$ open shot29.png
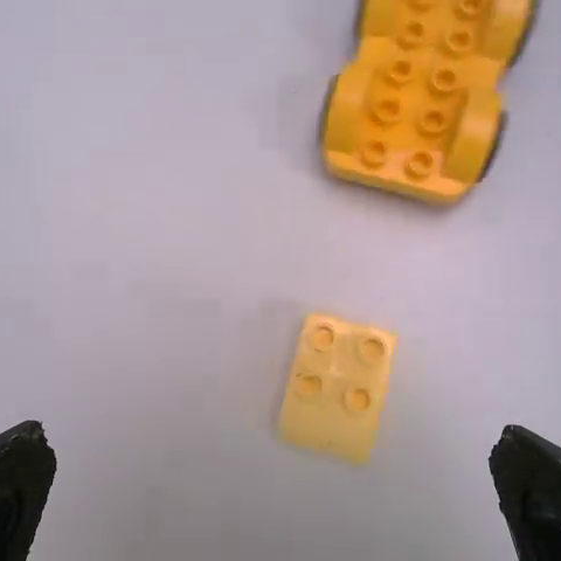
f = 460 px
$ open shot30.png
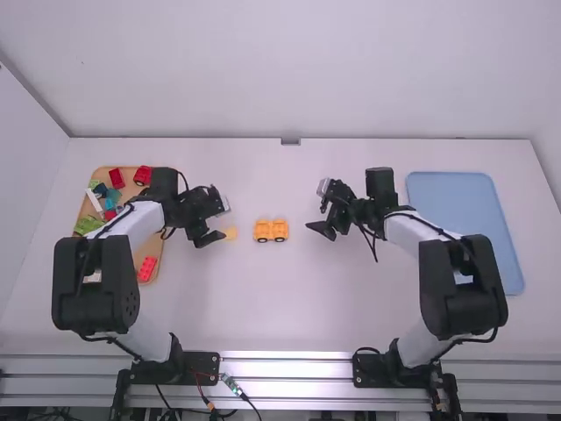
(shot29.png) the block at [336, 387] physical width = 32 mm
